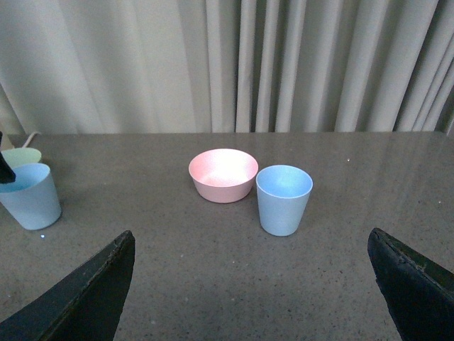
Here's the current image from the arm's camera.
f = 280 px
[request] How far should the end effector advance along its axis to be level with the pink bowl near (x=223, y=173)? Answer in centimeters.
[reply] 39 centimeters
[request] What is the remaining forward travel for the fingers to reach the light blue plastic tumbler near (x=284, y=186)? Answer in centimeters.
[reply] 29 centimeters
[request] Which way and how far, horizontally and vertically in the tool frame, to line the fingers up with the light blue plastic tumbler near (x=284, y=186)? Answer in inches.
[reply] 3 inches to the right, 6 inches down
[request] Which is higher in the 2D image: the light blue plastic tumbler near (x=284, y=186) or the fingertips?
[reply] the light blue plastic tumbler near (x=284, y=186)
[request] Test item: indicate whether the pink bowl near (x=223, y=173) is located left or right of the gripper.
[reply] left
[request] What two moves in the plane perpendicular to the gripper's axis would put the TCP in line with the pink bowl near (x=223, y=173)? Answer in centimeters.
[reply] 2 centimeters to the left, 20 centimeters down
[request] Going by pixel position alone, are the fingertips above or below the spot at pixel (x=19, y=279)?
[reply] above
